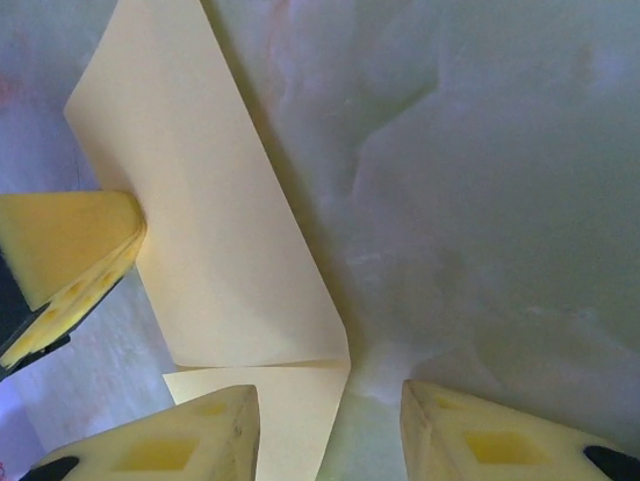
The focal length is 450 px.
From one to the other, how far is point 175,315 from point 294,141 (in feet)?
0.309

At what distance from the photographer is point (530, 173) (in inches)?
2.47

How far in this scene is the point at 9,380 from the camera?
0.647m

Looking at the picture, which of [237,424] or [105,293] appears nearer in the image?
[237,424]

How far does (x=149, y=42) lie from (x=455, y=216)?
3.56 inches

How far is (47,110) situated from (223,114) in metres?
0.115

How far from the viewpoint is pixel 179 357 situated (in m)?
0.171

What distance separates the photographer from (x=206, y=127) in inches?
4.32

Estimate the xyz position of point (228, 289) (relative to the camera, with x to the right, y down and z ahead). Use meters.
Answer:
(-0.026, 0.014, 0.129)

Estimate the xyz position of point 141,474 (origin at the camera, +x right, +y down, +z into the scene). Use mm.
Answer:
(-24, 31, 61)

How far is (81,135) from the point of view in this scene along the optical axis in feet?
0.531

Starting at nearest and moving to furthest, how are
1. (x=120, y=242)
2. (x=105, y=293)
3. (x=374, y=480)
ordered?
(x=374, y=480)
(x=120, y=242)
(x=105, y=293)

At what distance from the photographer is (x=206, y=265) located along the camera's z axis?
0.133 m

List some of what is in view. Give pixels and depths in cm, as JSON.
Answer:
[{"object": "folded paper", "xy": [225, 273], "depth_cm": 12.7}]

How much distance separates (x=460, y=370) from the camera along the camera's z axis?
8.3 centimetres

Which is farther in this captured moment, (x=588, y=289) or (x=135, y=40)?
(x=135, y=40)

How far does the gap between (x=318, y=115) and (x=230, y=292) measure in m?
0.064

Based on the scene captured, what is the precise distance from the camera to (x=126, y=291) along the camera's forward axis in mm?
186
